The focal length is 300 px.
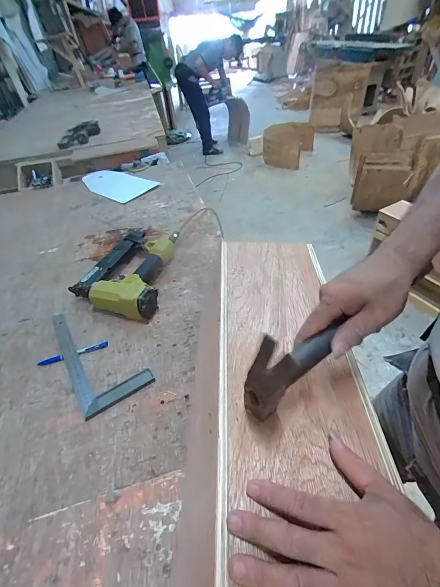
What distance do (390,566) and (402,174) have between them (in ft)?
7.15

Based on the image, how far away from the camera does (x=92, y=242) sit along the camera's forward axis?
0.95 meters

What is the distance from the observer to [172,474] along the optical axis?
46.2 centimetres

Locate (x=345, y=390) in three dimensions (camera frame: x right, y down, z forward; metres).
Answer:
(0.151, 0.117, 0.366)

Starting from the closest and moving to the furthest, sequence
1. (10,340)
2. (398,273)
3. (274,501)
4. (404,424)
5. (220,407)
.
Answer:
1. (274,501)
2. (398,273)
3. (220,407)
4. (404,424)
5. (10,340)

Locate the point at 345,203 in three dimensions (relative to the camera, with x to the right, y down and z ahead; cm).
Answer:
(98.8, -70.3, 238.0)

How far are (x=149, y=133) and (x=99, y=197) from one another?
2.599ft

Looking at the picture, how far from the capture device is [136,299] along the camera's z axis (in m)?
0.65

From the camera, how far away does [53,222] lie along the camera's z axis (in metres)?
1.06

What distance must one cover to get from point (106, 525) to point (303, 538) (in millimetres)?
318

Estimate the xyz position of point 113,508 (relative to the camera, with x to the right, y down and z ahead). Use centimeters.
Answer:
(-15.2, 30.8, 43.5)

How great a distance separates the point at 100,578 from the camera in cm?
38.2

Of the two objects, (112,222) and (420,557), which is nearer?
(420,557)

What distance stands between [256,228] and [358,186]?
719 millimetres

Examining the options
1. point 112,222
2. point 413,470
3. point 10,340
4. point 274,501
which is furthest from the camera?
point 112,222

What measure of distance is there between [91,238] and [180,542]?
2.749 ft

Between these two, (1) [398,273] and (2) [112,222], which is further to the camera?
(2) [112,222]

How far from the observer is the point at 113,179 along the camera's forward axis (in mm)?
1294

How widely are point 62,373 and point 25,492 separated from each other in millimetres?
206

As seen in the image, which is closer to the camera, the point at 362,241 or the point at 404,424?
the point at 404,424

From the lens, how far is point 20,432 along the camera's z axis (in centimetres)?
52.8

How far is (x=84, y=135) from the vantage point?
1679 mm

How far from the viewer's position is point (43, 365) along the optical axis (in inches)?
24.49
